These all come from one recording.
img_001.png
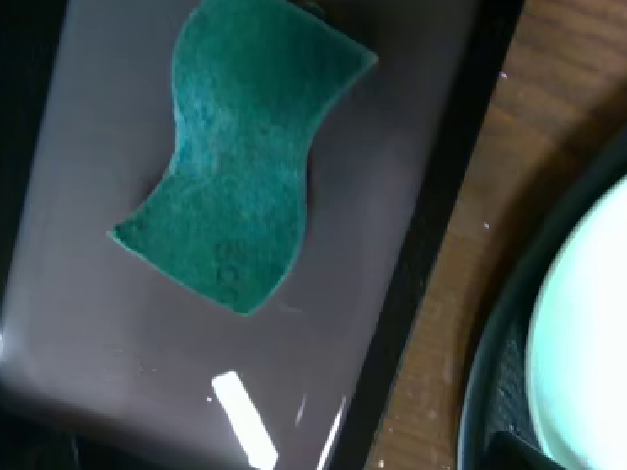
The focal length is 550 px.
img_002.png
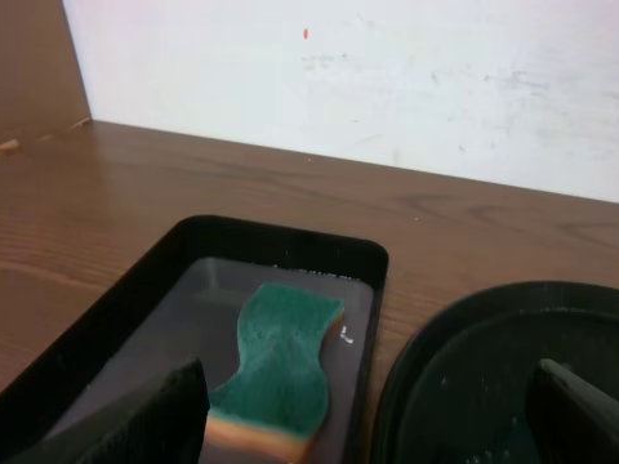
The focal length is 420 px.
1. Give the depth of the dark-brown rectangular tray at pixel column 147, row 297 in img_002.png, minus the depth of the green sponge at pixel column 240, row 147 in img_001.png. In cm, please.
11.5
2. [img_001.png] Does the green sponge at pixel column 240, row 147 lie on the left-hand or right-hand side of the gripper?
left
